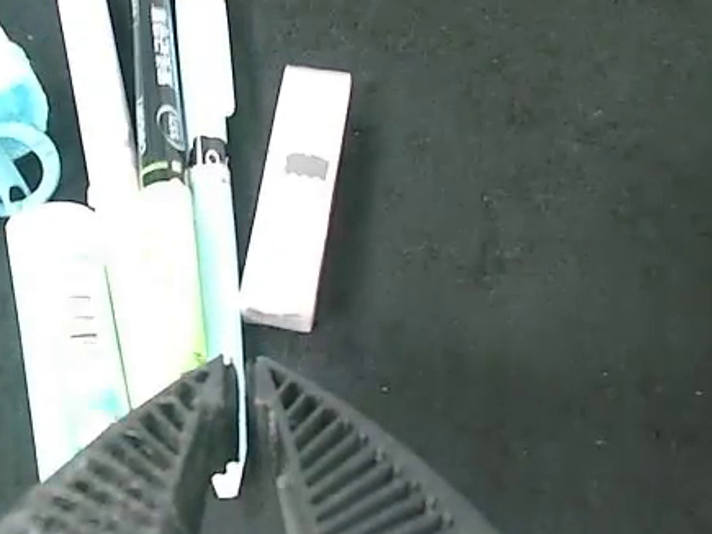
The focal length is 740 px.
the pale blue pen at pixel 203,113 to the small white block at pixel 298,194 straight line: 3cm
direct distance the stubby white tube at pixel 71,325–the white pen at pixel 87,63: 6cm
